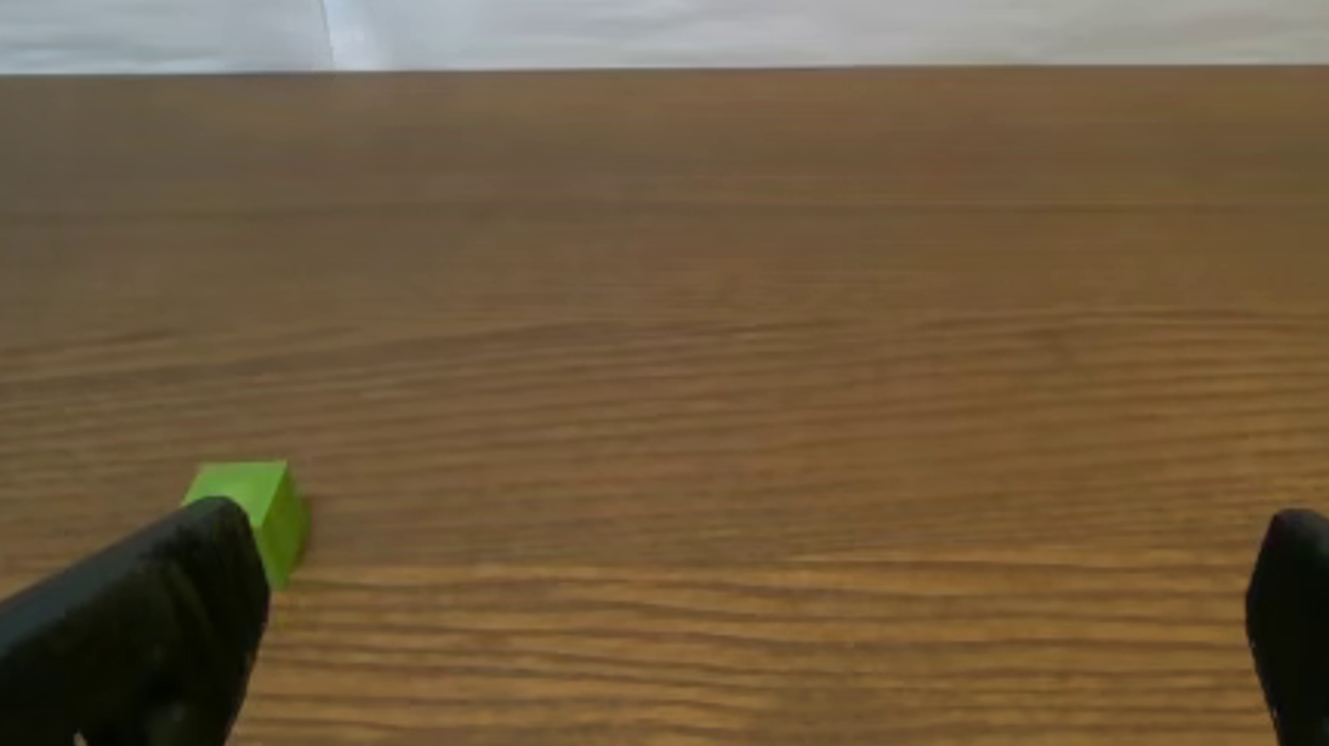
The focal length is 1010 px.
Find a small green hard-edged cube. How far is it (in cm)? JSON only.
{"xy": [272, 507], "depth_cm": 29.9}
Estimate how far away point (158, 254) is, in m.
0.453
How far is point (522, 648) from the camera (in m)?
0.284
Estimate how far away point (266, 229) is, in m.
0.471
